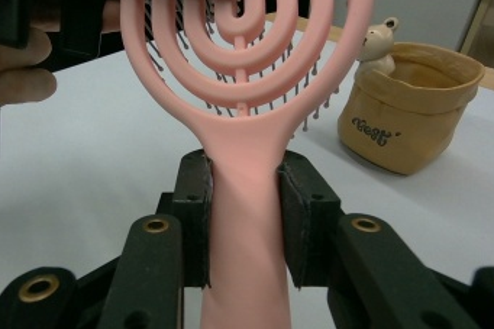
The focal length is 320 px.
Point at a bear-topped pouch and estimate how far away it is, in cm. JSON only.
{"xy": [403, 110], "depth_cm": 21.4}
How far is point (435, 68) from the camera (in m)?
0.242
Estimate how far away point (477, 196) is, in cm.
22.5
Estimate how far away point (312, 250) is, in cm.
7.6
